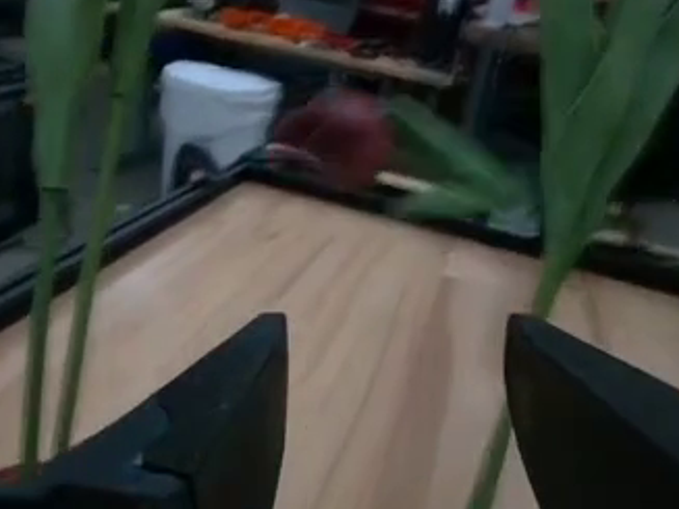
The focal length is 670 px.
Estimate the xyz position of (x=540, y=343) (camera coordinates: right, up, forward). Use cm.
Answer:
(2.7, -1.2, 9.1)

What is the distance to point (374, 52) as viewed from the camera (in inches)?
113.01

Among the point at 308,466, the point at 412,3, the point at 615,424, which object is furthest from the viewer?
the point at 412,3

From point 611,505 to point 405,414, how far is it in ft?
1.17

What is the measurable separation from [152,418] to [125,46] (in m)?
0.14

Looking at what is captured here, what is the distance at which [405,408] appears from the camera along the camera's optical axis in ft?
1.41

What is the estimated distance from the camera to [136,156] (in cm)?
331.3

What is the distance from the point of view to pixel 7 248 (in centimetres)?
227.9

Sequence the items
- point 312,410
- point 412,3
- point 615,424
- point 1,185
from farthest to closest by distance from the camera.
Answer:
point 412,3
point 1,185
point 312,410
point 615,424

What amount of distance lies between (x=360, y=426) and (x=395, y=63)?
2553 mm

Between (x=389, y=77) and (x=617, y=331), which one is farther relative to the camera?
(x=389, y=77)

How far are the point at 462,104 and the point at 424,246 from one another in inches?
87.26

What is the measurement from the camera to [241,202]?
715mm

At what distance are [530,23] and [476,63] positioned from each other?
0.24 metres

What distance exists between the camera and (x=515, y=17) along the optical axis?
8.402 ft

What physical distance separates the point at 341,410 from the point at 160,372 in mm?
113

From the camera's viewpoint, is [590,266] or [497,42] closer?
[590,266]

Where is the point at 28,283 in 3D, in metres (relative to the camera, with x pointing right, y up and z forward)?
(-0.208, -0.019, 0.450)

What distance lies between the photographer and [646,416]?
0.231ft

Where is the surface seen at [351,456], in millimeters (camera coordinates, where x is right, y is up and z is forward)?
(7, -112, 377)

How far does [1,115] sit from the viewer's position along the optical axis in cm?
212.5

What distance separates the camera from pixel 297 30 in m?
2.86

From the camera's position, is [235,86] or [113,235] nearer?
[113,235]
